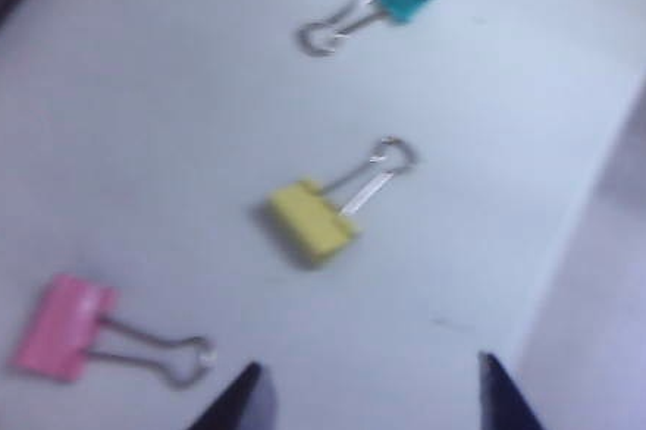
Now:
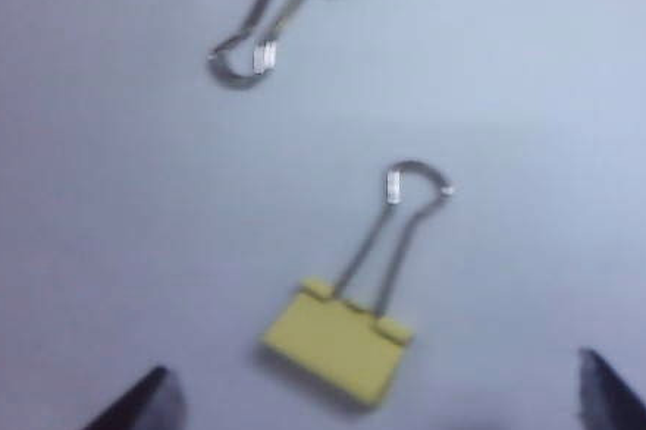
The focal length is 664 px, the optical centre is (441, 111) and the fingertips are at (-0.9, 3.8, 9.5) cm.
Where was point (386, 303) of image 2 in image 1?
[351, 211]
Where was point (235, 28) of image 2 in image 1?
[322, 19]
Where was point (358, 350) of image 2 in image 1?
[324, 228]
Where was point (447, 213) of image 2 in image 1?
[409, 175]
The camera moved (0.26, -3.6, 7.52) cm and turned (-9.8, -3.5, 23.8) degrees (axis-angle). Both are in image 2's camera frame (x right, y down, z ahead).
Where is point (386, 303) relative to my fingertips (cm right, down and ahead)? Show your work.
In image 1: (351, 211)
Lens distortion: small
With the camera's turn undone = (351, 211) rotated by (9.8, 3.5, -23.8) degrees = (416, 119)
Shift in y = 119 - 303 = -184 px
Pixels from centre = 119 - 111 = 8 px
Depth = (focal length · move down - pixels from centre · move ahead) / shift = (664 · (-3.6) - 8 · 7.52) / (-184) = (-2390.4 - 60.16) / (-184) = -2450.56 / (-184) = 13.3 cm
Right of the camera = (x - centre x) · depth / focal length = (386 - 441) · 13.3 / 664 = -1.1 cm
Down from the camera = (y - centre y) · depth / focal length = (303 - 111) · 13.3 / 664 = 3.8 cm
From the fingertips = (right, down, depth) - fingertips = (-1.1, 3.8, 13.3) - (-0.9, 3.8, 9.5) = (-0.2, 0.0, 3.8) cm
Between the fingers? no
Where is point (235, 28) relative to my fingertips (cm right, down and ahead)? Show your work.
In image 1: (322, 19)
Lens distortion: small
With the camera's turn undone = (322, 19) rotated by (9.8, 3.5, -23.8) degrees = (308, -46)
Shift in y = -46 - 28 = -74 px
Pixels from centre = -46 - 111 = -157 px
Depth = (focal length · move down - pixels from centre · move ahead) / shift = (664 · (-3.6) - (-157) · 7.52) / (-74) = (-2390.4 - (-1180.64)) / (-74) = -1209.76 / (-74) = 16.3 cm
Right of the camera = (x - centre x) · depth / focal length = (235 - 441) · 16.3 / 664 = -5.1 cm
Down from the camera = (y - centre y) · depth / focal length = (28 - 111) · 16.3 / 664 = -2.0 cm
From the fingertips = (right, down, depth) - fingertips = (-5.1, -2.0, 16.3) - (-0.9, 3.8, 9.5) = (-4.2, -5.8, 6.8) cm
Between the fingers? no
